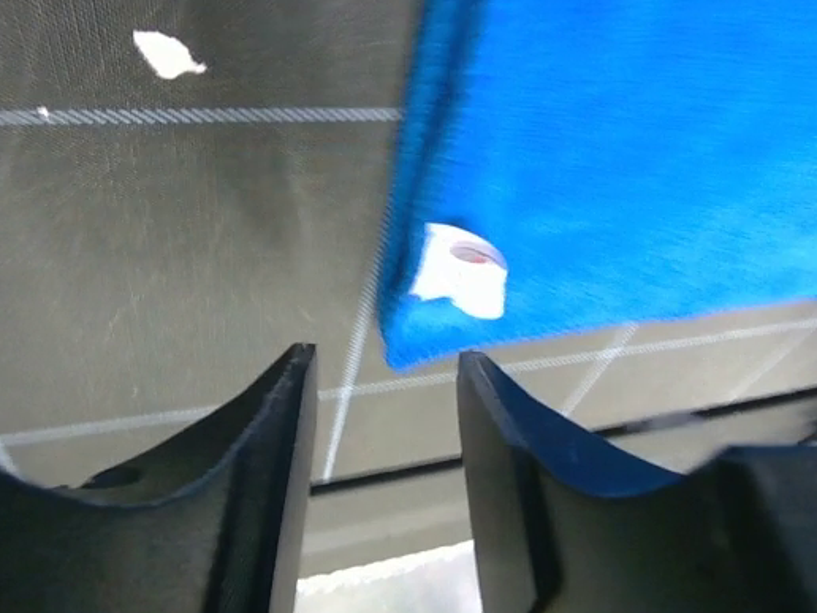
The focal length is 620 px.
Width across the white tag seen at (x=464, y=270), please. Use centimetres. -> 2.2 centimetres
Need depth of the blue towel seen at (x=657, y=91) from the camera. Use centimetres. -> 13.4 centimetres
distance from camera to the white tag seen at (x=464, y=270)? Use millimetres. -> 149 millimetres
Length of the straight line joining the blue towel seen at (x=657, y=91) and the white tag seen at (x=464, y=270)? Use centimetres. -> 5.8 centimetres
